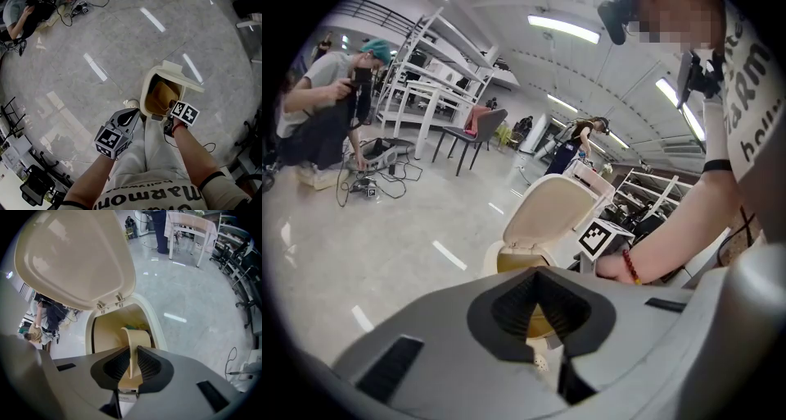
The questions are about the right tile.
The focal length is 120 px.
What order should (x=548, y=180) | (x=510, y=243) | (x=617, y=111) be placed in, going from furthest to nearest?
1. (x=617, y=111)
2. (x=510, y=243)
3. (x=548, y=180)

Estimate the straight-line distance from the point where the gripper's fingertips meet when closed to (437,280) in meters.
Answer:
0.59

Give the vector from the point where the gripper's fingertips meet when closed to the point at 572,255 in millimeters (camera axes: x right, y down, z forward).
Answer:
(394, 420, 1009)

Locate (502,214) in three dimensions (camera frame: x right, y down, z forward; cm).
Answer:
(-24.4, 7.8, 107.1)

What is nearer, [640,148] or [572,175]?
[572,175]

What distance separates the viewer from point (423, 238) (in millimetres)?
526

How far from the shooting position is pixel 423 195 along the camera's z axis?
2.394 ft

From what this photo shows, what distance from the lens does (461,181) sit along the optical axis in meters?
1.13

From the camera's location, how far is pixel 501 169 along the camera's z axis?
81.11 inches

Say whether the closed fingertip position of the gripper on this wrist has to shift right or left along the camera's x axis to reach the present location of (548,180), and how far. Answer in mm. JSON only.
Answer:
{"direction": "right", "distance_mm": 27}

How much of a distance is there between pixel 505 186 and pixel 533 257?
4.307 feet

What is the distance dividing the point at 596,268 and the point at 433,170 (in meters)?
1.43

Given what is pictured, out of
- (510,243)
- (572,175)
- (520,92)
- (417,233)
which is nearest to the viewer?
(510,243)

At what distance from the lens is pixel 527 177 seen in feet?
7.94

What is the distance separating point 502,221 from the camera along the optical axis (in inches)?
39.08

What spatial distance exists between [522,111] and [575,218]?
16.824 feet

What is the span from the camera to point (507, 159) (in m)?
2.92

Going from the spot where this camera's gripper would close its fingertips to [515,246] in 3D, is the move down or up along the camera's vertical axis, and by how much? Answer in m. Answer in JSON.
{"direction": "down", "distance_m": 0.064}

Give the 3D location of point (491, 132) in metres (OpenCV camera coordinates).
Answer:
(-0.410, -0.779, 1.182)

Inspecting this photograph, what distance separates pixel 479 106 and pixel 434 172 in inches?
65.68

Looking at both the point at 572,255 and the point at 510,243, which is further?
the point at 572,255

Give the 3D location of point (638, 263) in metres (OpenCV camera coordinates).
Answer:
(0.166, 0.089, 0.143)

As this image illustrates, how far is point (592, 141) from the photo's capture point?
4.13m

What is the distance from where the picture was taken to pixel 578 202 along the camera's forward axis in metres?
0.29

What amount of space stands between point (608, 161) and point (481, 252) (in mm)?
5449

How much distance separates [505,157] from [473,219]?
2.48m
